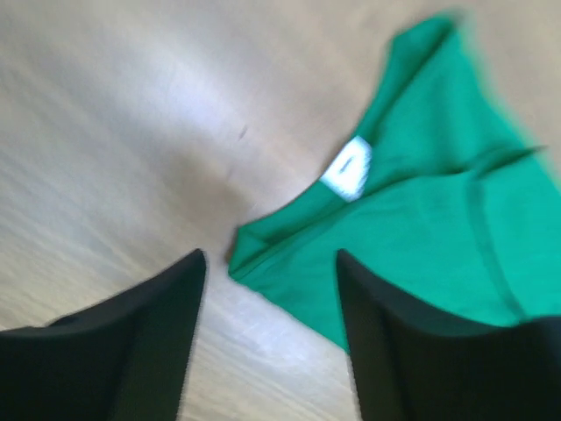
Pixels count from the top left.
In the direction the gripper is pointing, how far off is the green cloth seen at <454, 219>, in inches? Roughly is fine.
~3 in

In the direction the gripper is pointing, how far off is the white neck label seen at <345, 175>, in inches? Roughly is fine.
~3 in

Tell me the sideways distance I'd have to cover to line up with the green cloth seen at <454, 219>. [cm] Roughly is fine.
right: 13 cm

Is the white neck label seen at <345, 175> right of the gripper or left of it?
right

